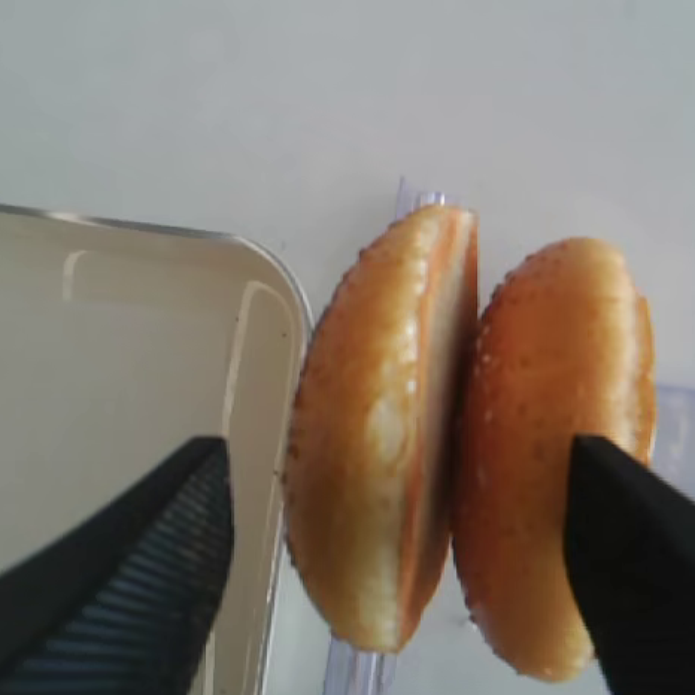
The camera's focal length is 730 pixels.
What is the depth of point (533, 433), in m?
0.126
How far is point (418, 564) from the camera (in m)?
0.139
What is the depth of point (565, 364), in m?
0.125
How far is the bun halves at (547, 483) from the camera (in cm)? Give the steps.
Real span ~ 8.3 cm
Edges: (516, 668), (589, 238)
Apparent span = sqrt((589 - 516)**2 + (668 - 238)**2) = 436 px
Depth = focal length * real span / apparent span = 730 * 8.3 / 436 = 13.9 cm
